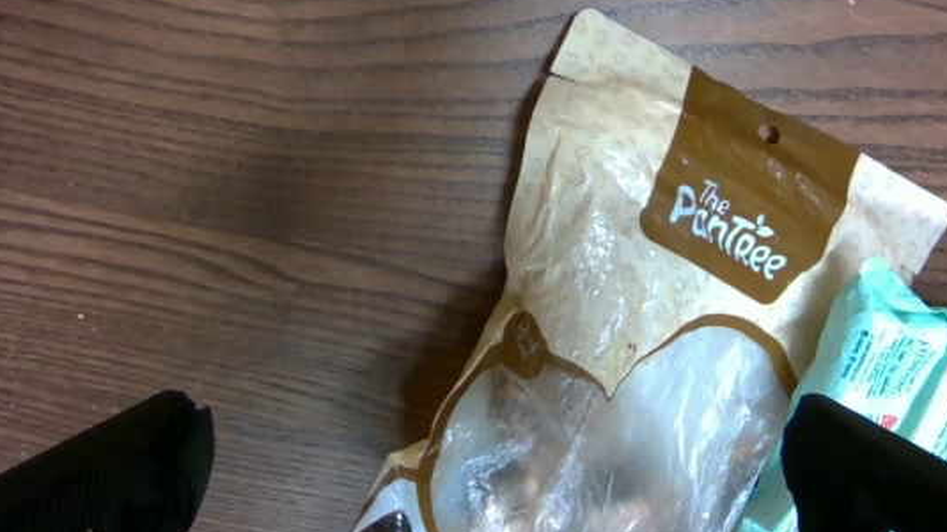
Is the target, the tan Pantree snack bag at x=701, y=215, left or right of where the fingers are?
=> right
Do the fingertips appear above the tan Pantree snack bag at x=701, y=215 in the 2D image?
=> no
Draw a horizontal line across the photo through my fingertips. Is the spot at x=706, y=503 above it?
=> no
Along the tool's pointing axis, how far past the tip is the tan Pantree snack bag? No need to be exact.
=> 94 mm
